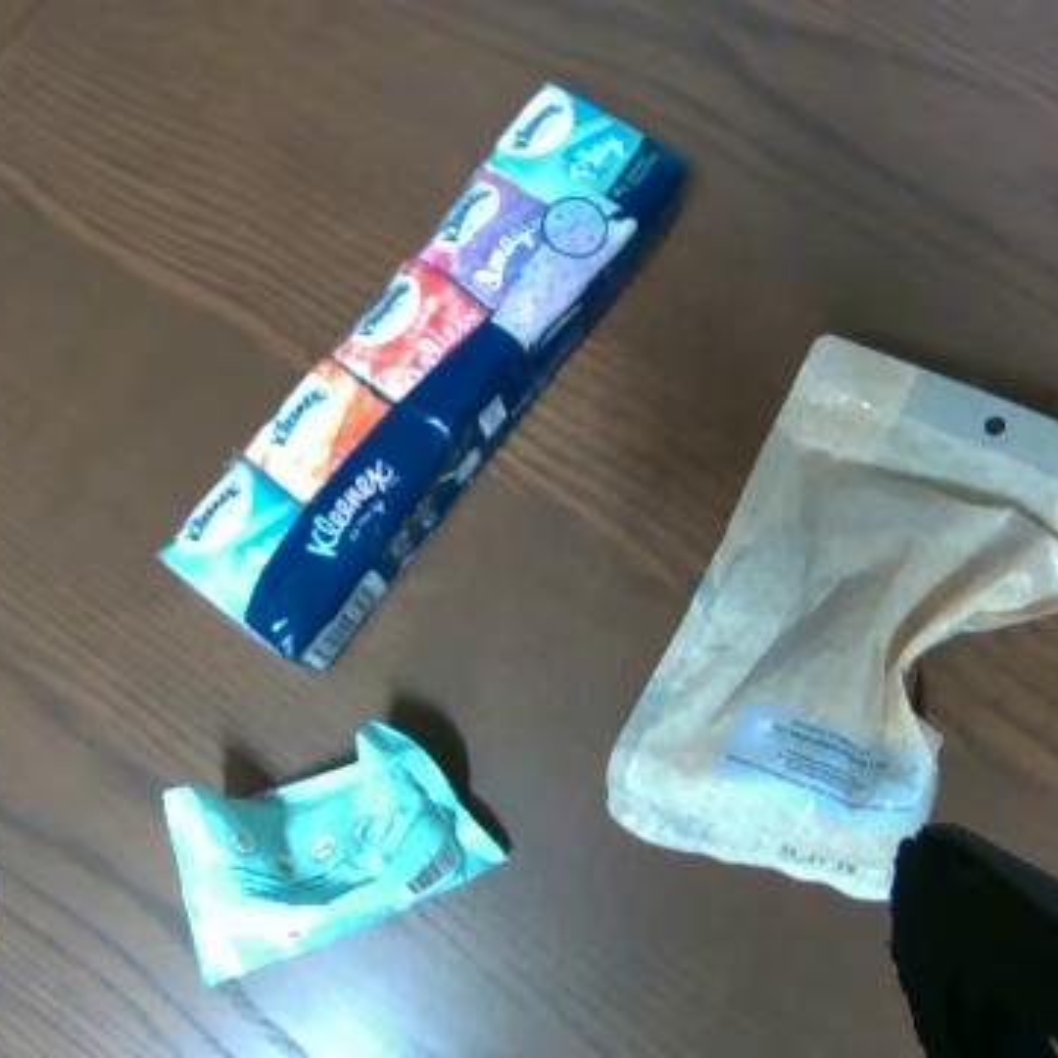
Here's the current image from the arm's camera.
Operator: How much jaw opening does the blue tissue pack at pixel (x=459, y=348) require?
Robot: 80 millimeters
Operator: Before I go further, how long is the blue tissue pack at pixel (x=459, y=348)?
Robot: 264 millimeters
